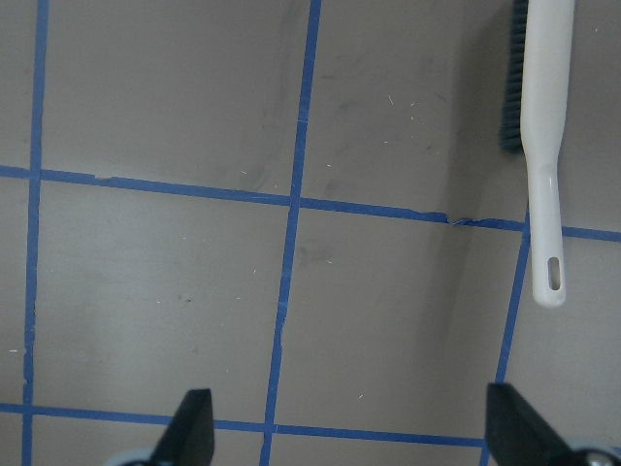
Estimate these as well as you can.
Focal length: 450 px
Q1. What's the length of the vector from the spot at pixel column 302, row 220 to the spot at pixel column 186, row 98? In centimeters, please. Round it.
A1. 16 centimeters

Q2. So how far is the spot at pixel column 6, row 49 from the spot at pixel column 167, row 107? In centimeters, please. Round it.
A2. 15 centimeters

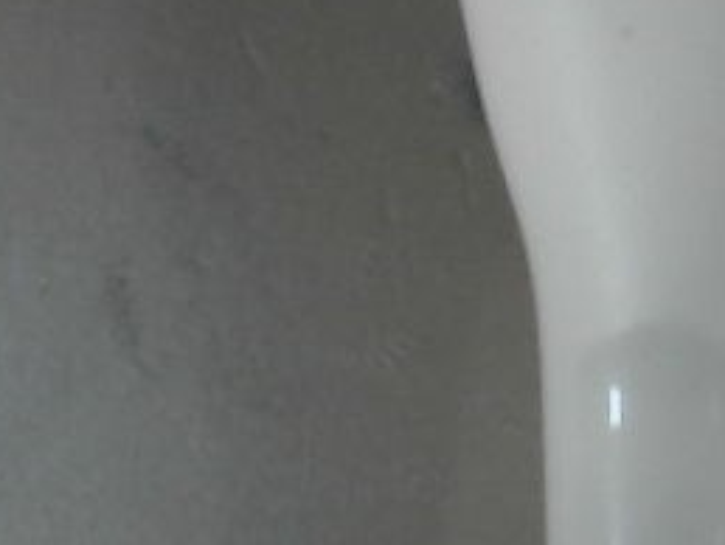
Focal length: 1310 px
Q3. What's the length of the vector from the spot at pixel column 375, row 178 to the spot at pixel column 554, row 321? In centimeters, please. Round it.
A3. 6 centimeters

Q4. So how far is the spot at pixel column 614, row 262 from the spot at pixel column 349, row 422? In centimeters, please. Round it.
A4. 8 centimeters

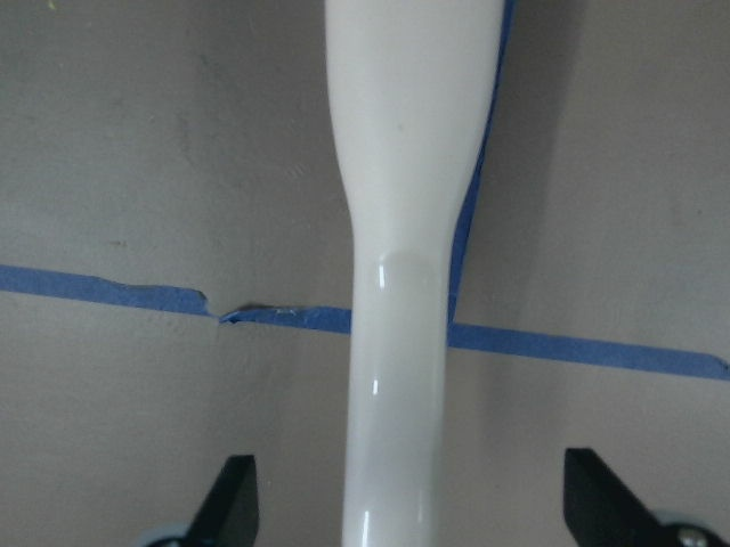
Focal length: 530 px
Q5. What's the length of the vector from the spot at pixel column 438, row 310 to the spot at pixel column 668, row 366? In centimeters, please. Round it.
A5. 12 centimeters

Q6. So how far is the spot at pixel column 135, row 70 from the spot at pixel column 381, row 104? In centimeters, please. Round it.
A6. 9 centimeters

